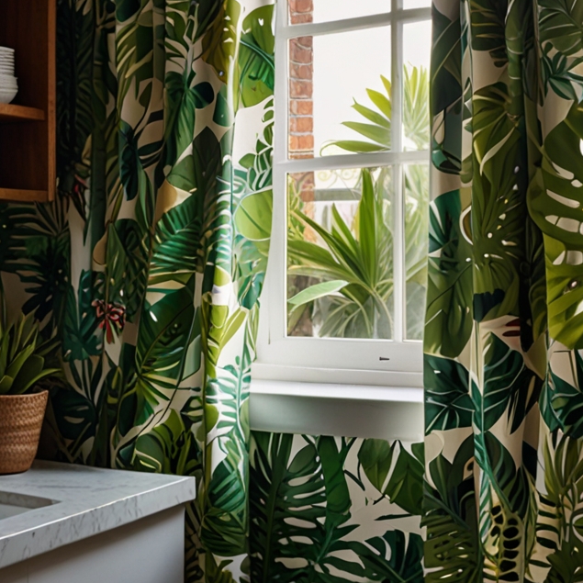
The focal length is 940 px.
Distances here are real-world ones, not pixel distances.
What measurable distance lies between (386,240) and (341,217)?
0.39 ft

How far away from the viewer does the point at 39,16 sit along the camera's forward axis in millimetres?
1995

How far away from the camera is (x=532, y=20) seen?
5.53ft

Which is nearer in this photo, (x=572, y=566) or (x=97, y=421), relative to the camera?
(x=572, y=566)

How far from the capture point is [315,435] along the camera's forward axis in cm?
197

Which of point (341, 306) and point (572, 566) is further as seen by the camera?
point (341, 306)

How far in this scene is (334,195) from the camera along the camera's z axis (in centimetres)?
214

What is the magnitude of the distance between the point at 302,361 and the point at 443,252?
499mm

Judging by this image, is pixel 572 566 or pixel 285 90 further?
pixel 285 90

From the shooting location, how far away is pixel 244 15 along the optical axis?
1.99m

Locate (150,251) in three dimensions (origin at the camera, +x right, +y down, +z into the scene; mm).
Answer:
(-306, -87, 2016)

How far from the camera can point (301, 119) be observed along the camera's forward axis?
86.2 inches

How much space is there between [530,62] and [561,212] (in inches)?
11.3

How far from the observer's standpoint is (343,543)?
77.7 inches

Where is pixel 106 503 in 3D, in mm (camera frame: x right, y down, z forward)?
(-324, 372, 1637)

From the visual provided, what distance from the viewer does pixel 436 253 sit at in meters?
1.80

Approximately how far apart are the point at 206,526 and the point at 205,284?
1.65 ft

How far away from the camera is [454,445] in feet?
5.78

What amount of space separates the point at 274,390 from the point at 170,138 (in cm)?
59

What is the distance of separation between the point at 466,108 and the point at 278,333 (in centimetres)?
70

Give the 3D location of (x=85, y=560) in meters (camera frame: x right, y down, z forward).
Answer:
(-0.35, 0.46, 1.60)
